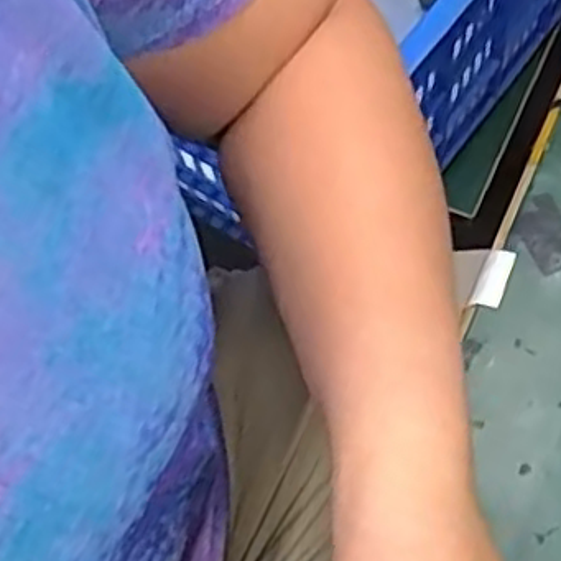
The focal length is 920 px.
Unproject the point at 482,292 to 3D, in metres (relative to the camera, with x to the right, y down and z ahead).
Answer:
(0.087, 0.005, 0.390)

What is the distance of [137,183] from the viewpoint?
0.286 m

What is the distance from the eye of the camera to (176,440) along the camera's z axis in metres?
0.303

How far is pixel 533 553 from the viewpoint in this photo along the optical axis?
332 mm

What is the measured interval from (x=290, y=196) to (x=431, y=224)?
0.180 feet

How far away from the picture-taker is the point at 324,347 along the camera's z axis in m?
0.319

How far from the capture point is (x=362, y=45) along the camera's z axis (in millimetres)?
366

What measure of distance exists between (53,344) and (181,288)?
0.051 metres

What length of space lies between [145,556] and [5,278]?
14.4 centimetres

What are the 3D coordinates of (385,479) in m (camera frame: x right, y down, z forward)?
(0.032, 0.061, 0.281)

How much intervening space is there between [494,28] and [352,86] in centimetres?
28.9

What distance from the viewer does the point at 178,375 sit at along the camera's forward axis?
0.979 ft

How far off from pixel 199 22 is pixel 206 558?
0.220 metres

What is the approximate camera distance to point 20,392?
25.7 cm

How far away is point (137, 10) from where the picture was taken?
29.9 centimetres

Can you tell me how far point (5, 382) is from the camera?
254 millimetres

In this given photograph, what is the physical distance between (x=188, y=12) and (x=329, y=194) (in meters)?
0.081

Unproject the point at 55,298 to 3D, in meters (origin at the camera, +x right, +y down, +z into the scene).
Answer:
(-0.059, 0.005, 0.258)
